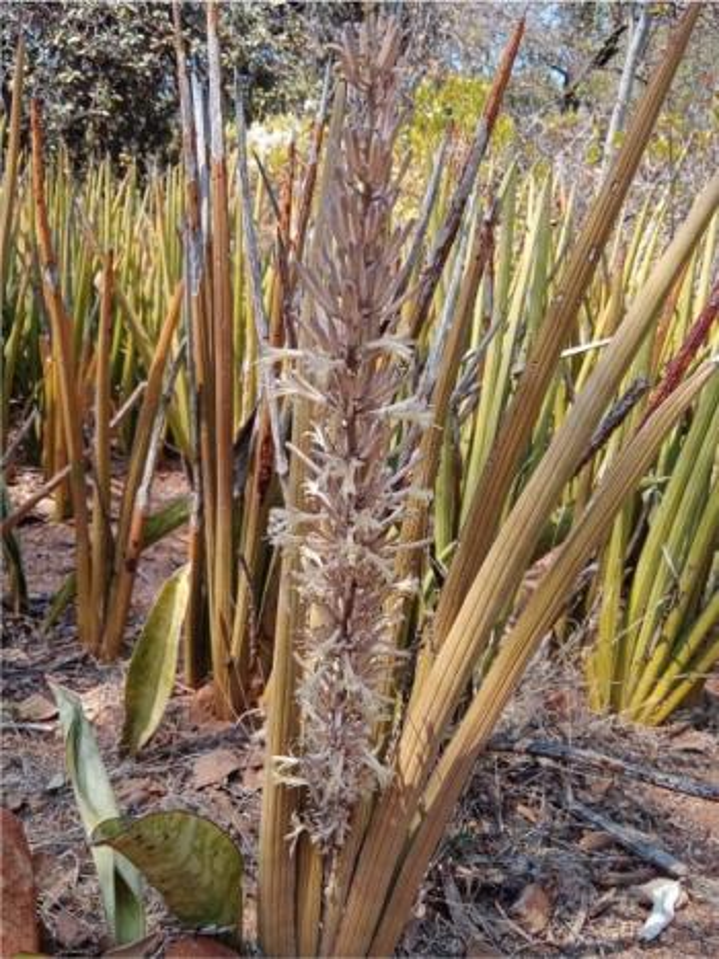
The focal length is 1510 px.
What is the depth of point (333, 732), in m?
0.922
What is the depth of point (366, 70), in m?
0.761
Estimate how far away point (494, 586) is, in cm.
90.1
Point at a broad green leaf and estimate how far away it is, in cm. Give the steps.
Location: (95, 814)
Edge pixels: (64, 688), (132, 941)
Size in the image = sqrt((132 - 64)**2 + (941 - 688)**2) = 262 px
Physical size ~ 18.0 cm
Depth = focal length * physical size / size in the image = 1510 * 18.0 / 262 = 103.7 cm
